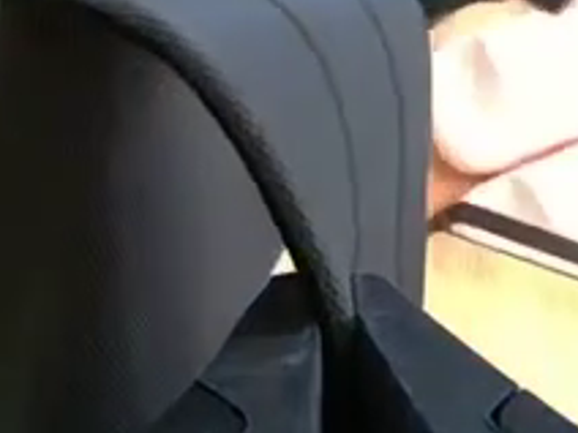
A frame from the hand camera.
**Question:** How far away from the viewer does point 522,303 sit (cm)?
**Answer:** 61 cm.

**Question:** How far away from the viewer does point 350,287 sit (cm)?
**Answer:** 10 cm.

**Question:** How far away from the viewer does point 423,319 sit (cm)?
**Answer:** 9 cm.

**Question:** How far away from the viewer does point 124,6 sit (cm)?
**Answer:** 9 cm.

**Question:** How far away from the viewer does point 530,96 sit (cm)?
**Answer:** 59 cm.

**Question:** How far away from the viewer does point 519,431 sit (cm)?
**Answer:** 7 cm.

